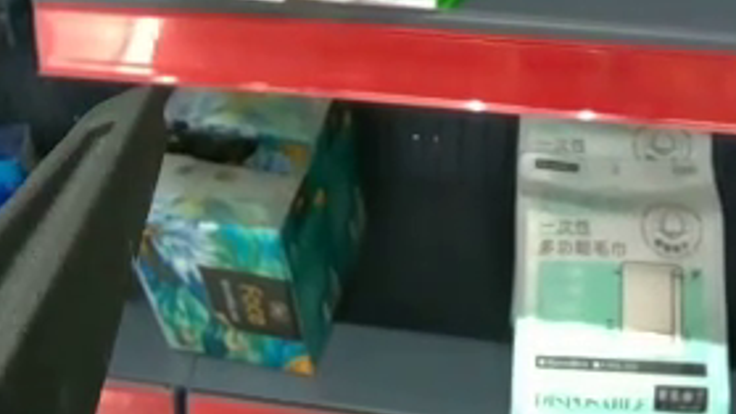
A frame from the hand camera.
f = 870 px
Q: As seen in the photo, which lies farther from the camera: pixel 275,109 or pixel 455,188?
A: Pixel 455,188.
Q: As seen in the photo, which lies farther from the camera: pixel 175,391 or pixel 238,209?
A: Pixel 175,391.
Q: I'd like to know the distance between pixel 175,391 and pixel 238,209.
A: 189 mm.
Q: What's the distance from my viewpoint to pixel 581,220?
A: 700 mm.
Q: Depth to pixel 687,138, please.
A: 738 mm.
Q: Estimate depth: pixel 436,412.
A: 702 mm.
